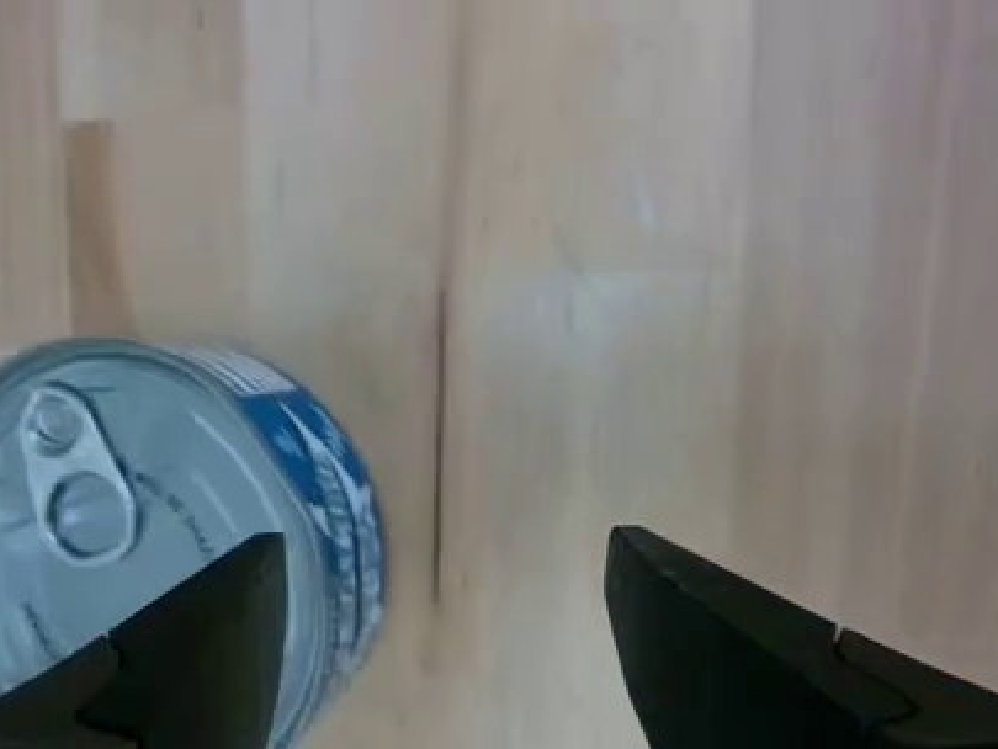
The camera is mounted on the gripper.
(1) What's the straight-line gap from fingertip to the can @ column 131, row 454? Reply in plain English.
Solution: Measured at the fingertips, my distance to the can @ column 131, row 454 is 6.2 centimeters.
